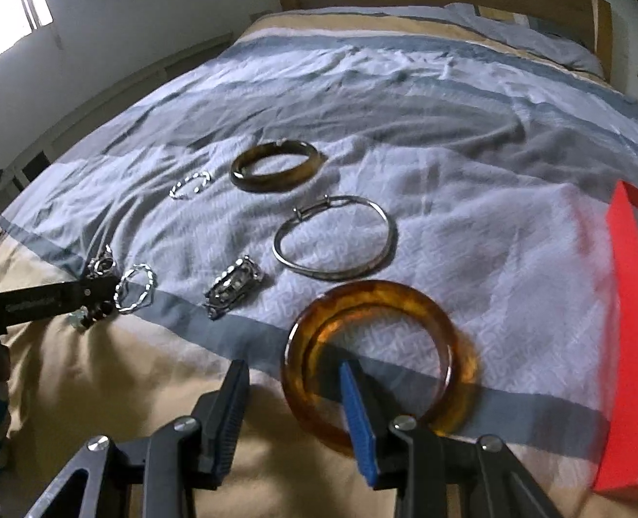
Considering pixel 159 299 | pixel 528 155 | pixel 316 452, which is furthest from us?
pixel 528 155

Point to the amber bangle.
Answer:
[377,356]

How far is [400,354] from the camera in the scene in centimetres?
11.9

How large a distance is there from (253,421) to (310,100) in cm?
35.6

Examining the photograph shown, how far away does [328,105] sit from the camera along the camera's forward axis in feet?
1.04

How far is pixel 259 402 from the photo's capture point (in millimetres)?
113

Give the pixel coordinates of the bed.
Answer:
[470,123]

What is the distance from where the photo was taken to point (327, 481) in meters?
0.09

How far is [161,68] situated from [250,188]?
1.64 metres

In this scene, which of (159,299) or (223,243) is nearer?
(159,299)

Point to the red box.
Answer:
(625,351)

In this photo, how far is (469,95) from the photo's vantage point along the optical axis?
324 millimetres

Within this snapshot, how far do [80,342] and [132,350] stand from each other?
5.3 cm

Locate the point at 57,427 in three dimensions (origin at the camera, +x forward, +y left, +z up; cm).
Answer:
(10.1, 15.2, -9.4)

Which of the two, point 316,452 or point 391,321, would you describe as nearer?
point 316,452

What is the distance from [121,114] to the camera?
2.083ft

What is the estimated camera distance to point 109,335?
147 mm

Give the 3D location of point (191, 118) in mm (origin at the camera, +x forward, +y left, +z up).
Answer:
(383, 185, 216)

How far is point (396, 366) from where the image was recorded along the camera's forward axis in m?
0.12

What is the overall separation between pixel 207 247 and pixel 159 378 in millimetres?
90
